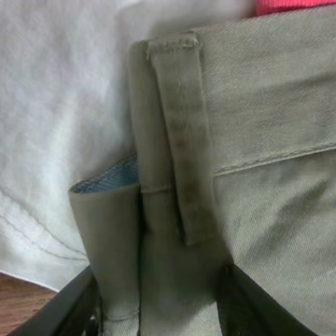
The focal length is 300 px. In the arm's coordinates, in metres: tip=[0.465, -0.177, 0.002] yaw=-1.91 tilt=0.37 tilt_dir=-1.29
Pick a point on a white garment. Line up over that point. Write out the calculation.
White garment: pixel (6, 140)
Spot straight below the gripper: (160, 278)
Gap right in the image ≈ -0.040 m
Gap up in the image ≈ 0.044 m
Image right, in the arm's axes = (cos(yaw), sin(yaw)) = (cos(-1.91), sin(-1.91)) = (-0.333, -0.943)
Image up, in the arm's axes = (-sin(yaw), cos(yaw)) = (0.943, -0.333)
Move = gap right × image right + gap up × image up = -0.040 × (-0.333, -0.943) + 0.044 × (0.943, -0.333) = (0.055, 0.023) m
Target = tip + move = (0.465, -0.177) + (0.055, 0.023) = (0.520, -0.154) m
Distance to move = √(0.055² + 0.023²) = 0.060 m
Lined up already (within 0.02 m)? 0.060 ≥ 0.02, so no
